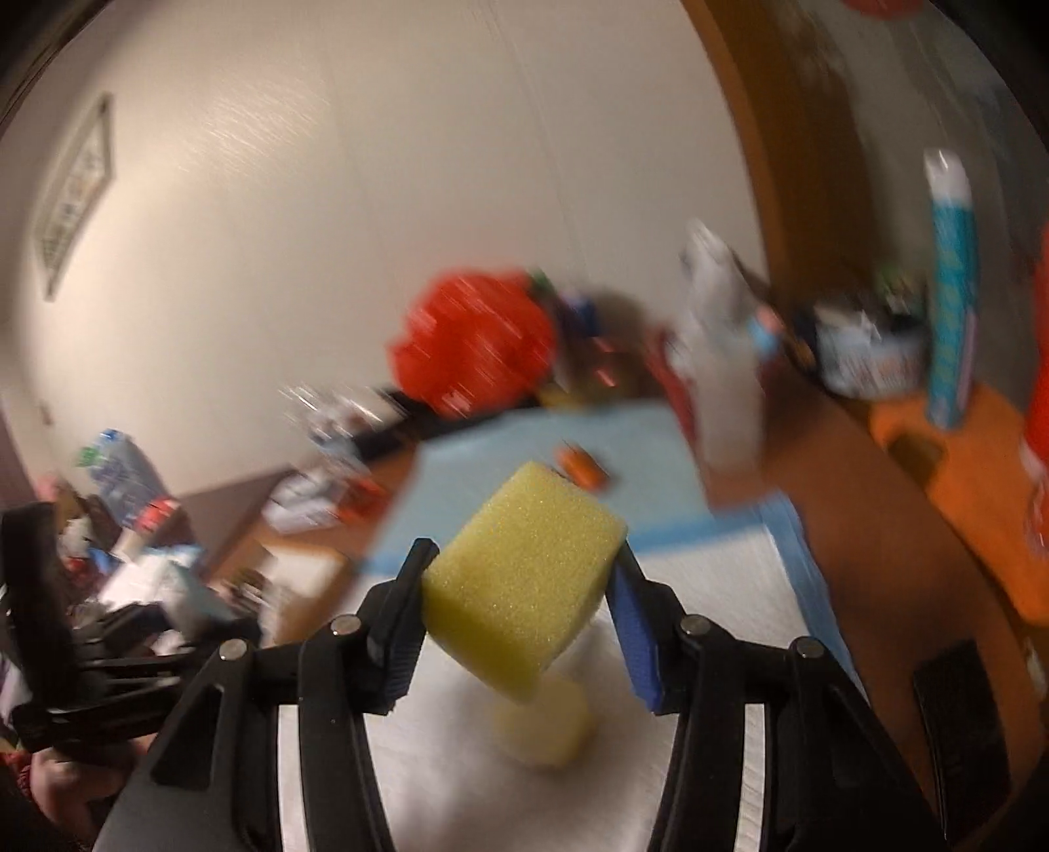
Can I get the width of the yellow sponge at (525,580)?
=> About 4.4 cm.
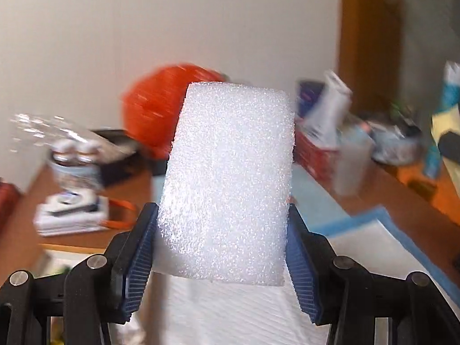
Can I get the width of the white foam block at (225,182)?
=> About 5.0 cm.
